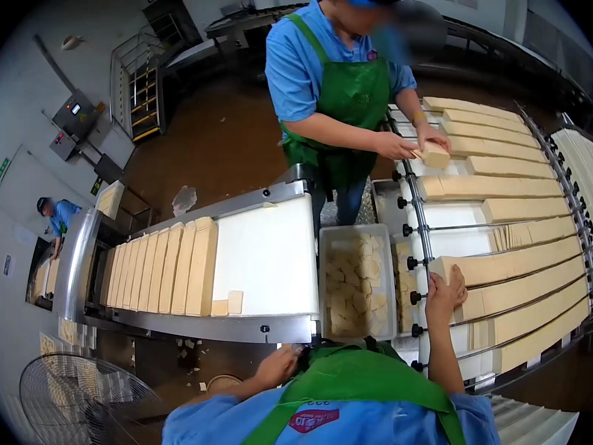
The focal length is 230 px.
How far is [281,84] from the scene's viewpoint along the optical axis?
1.724 feet

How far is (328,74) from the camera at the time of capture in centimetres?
50.8

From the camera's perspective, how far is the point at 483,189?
56.6 cm

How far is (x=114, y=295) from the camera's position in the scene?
911 millimetres

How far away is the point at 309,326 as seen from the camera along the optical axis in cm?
59.0

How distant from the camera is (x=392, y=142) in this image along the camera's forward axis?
57.0 cm

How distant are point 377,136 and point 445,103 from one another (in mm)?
556

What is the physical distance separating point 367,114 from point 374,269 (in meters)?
0.932

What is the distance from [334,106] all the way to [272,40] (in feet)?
0.853

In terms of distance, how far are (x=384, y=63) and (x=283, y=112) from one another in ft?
1.180

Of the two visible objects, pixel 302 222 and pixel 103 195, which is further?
pixel 103 195

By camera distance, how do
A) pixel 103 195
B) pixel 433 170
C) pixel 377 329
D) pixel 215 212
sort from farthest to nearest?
pixel 103 195
pixel 377 329
pixel 215 212
pixel 433 170

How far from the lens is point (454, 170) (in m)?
0.668

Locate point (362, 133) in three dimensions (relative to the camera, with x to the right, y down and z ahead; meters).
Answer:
(0.186, -0.254, 0.596)

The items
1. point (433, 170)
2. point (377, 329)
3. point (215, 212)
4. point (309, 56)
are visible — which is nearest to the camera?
point (309, 56)

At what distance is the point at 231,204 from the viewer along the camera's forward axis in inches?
35.16

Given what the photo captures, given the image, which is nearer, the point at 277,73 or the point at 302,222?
the point at 277,73

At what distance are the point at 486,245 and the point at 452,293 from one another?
285 millimetres

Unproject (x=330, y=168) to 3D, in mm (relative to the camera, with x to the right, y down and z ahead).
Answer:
(138, -221, 900)

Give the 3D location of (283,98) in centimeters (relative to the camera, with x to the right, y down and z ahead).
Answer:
(-3.5, -33.7, 55.3)

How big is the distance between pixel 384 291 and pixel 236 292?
0.883 metres

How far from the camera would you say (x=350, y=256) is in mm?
1302

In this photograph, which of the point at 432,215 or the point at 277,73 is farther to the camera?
the point at 432,215
